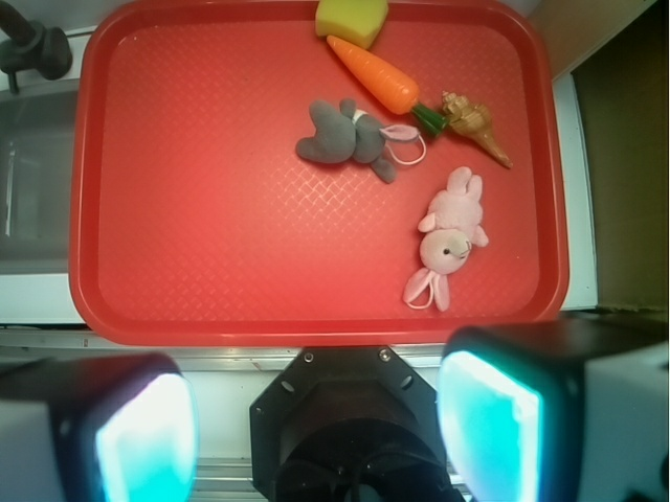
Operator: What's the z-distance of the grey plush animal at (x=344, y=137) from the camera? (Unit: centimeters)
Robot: about 24.8 centimeters
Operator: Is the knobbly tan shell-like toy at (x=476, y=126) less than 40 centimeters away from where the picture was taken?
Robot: yes
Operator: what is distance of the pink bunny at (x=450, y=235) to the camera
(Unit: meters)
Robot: about 0.252 meters
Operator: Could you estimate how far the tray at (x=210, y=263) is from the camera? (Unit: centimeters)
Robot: about 28.4 centimeters
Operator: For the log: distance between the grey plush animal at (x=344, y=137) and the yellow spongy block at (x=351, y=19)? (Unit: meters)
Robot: about 0.108 meters
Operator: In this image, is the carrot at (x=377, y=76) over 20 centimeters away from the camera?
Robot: yes
